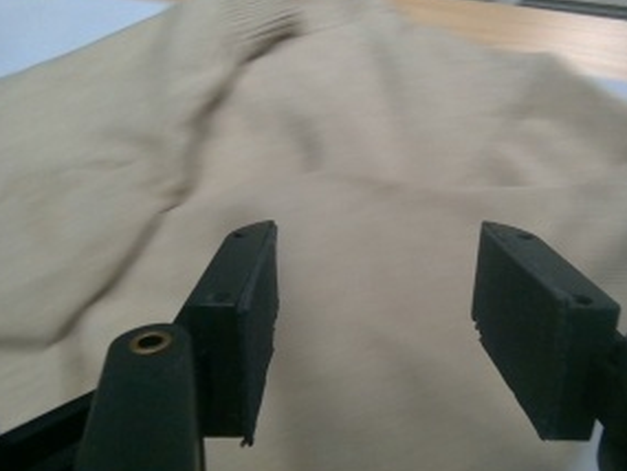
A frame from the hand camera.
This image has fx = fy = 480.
[request] How far does the cloth at (364, 183) lie from the point of view of this shot?
[reply] 22.1 cm
[request] Check whether the spot at (408, 357) lies at a greater depth than the spot at (262, 205). (yes/no)
[reply] no
[request] Estimate the camera's range to the spot at (150, 111).
[reply] 27.1 cm
[request] What distance separates the spot at (584, 309) from the camera?
[reply] 7.0 cm
[request] the spot at (262, 126) further than 50 cm from cam
(yes/no)
[reply] no
